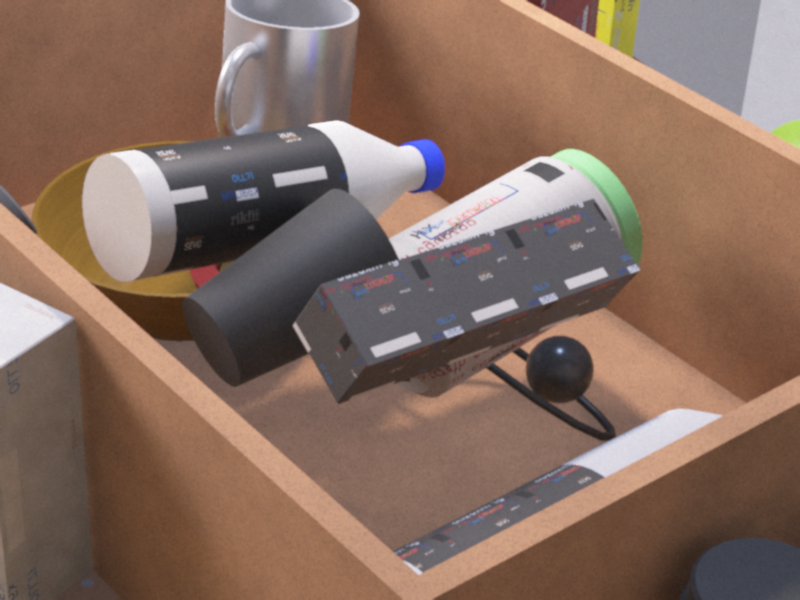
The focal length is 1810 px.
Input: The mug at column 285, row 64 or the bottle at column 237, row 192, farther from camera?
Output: mug
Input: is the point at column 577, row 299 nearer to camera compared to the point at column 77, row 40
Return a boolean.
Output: true
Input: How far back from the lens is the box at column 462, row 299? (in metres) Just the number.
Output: 0.881
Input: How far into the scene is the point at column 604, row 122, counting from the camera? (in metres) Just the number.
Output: 1.100
